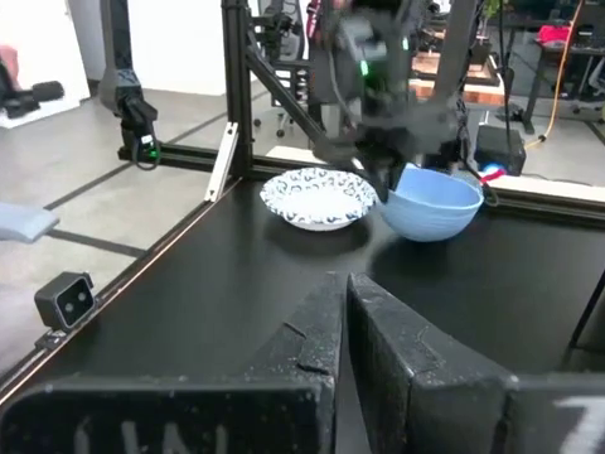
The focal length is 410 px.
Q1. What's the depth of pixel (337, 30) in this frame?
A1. 389 millimeters

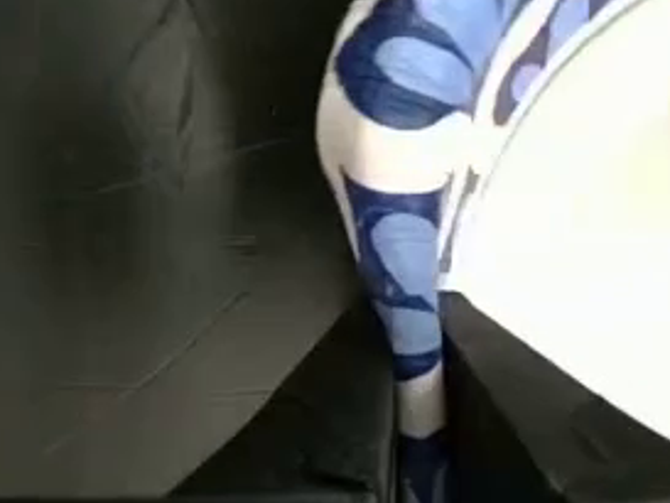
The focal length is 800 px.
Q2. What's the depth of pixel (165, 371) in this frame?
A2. 142 millimeters

